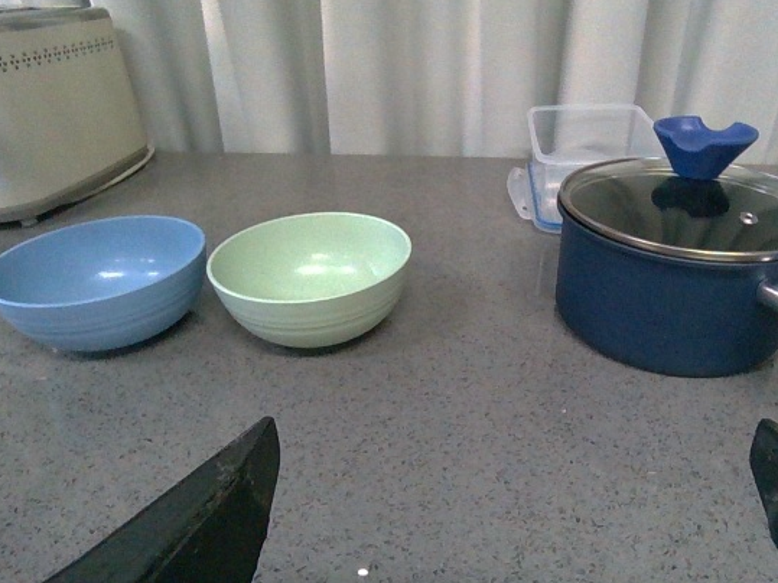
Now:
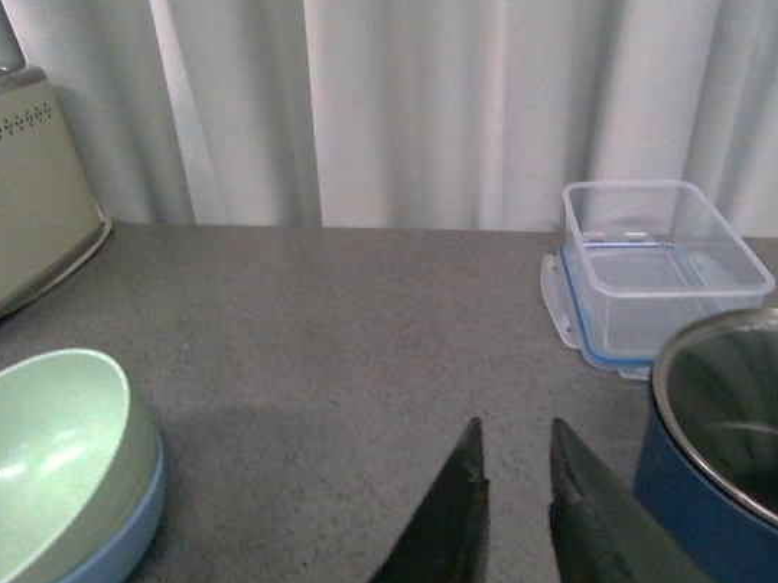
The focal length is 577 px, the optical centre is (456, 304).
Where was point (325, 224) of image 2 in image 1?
[333, 152]
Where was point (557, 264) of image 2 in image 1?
[523, 173]
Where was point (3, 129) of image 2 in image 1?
[70, 51]
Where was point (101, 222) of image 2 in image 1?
[146, 146]
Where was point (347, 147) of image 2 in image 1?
[352, 82]
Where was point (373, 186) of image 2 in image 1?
[373, 117]
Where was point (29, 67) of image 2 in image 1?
[95, 7]
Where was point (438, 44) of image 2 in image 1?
out of view
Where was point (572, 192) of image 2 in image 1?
[536, 115]
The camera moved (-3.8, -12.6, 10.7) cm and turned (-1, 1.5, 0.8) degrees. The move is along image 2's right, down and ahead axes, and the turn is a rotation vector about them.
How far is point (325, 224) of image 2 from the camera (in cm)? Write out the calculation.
In image 1: (333, 152)
Lens distortion: small
Without the rotation = (333, 152) rotated by (1, -1.5, -0.8) degrees = (314, 142)
Shift in y = 142 - 224 = -82 px
Pixels from centre = 142 - 304 = -162 px
Depth = (focal length * move down - pixels from centre * move ahead) / shift = (577 * (-12.6) - (-162) * 10.7) / (-82) = (-7270.2 - (-1733.4)) / (-82) = -5536.8 / (-82) = 67.5 cm
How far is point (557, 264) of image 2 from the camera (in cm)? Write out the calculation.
In image 1: (523, 173)
Lens distortion: small
Without the rotation = (523, 173) rotated by (1, -1.5, -0.8) degrees = (506, 162)
Shift in y = 162 - 264 = -102 px
Pixels from centre = 162 - 304 = -142 px
Depth = (focal length * move down - pixels from centre * move ahead) / shift = (577 * (-12.6) - (-142) * 10.7) / (-102) = (-7270.2 - (-1519.4)) / (-102) = -5750.8 / (-102) = 56.4 cm
